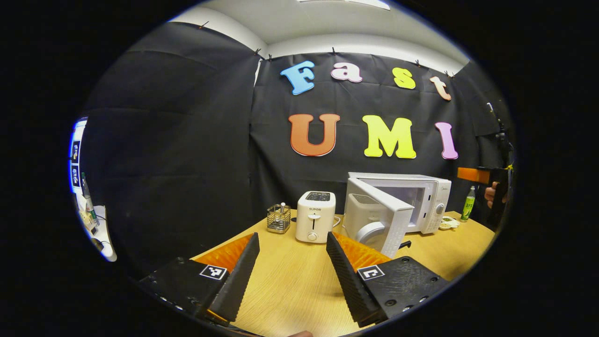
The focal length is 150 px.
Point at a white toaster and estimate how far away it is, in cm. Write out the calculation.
Location: (315, 220)
Opposite edges: (296, 215), (334, 218)
Span in the image = sqrt((334 - 296)^2 + (218 - 215)^2) = 38 px
Physical span ≈ 11.3 cm
Distance = focal length * physical span / span in the image = 150 * 11.3 / 38 = 44.6 cm
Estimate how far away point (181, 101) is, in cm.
47.7
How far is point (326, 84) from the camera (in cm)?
84.0
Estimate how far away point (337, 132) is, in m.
0.829
